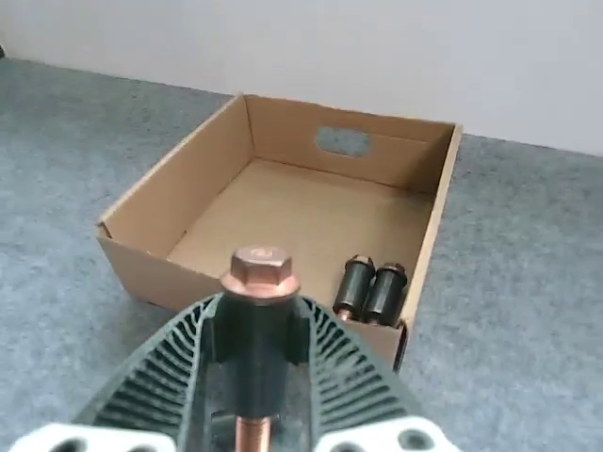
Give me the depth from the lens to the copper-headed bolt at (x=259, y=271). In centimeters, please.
10.9
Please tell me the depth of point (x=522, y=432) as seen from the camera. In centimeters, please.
21.8
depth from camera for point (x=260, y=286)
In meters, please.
0.109
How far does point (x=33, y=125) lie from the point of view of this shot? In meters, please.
0.488
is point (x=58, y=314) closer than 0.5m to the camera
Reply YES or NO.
YES
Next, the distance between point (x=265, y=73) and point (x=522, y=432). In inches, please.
15.8
